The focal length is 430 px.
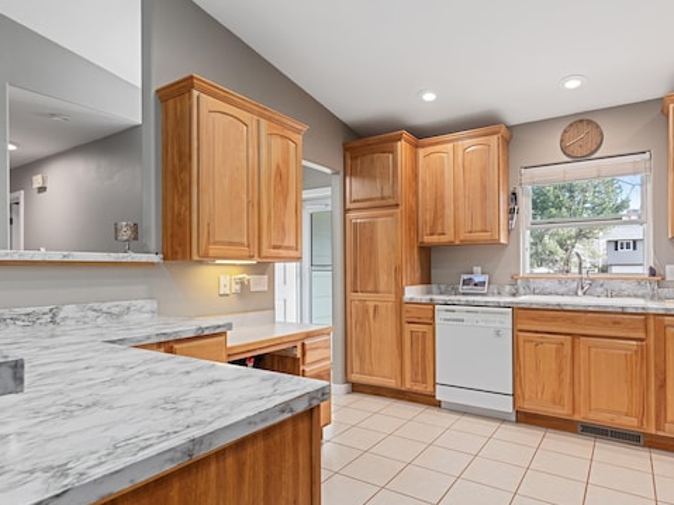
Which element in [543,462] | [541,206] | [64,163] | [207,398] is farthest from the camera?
[541,206]

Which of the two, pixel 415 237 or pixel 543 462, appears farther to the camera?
pixel 415 237

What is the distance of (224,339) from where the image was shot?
7.51 feet

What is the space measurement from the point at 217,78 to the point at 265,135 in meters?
0.52

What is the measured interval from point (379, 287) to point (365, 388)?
0.98 m

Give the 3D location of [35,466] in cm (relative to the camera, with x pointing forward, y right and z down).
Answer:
(59, -39, 28)

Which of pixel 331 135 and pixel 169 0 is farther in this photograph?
pixel 331 135

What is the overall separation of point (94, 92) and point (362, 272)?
7.70 ft

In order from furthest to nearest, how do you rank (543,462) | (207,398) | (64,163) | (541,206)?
(541,206)
(64,163)
(543,462)
(207,398)

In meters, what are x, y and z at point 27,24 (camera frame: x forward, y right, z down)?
(2.66, -1.74, -1.29)

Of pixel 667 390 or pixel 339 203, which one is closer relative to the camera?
pixel 667 390

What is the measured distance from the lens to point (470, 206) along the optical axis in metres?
3.60

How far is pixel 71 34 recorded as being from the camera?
2838 mm

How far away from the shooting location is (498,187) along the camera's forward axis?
3488mm

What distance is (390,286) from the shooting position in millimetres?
3716

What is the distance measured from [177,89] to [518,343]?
2.80 metres

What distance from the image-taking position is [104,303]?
2.41m

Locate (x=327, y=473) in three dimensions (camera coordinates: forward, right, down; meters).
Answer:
(2.44, -0.05, 1.27)

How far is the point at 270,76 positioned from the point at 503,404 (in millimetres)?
3051

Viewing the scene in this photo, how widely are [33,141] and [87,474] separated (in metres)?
2.74

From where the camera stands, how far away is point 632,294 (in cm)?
313

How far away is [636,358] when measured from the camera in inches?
102

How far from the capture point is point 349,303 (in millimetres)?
3956
